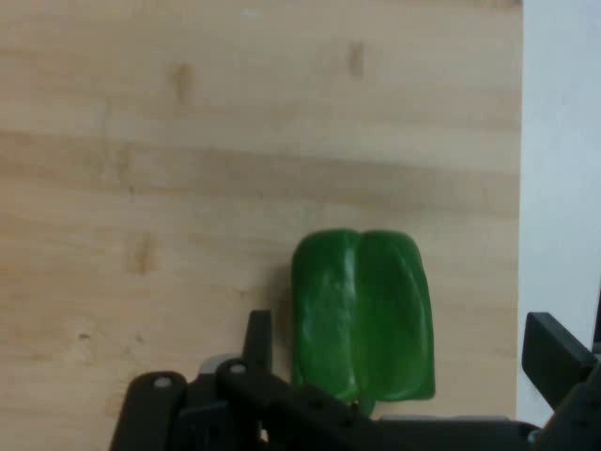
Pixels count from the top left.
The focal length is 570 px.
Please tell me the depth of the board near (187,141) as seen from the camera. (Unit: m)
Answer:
0.30 metres
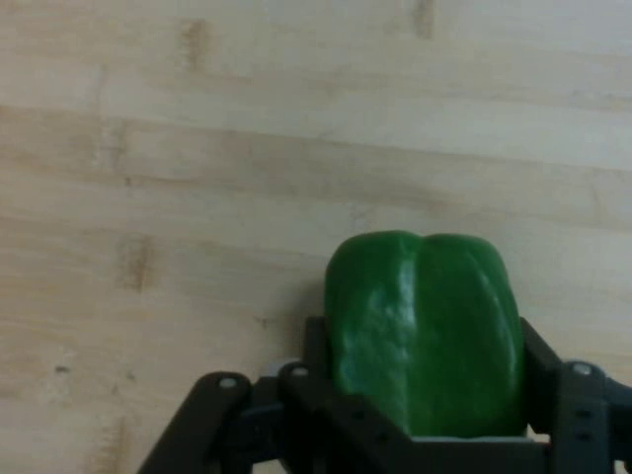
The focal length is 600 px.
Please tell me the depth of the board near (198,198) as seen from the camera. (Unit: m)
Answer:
0.24 metres
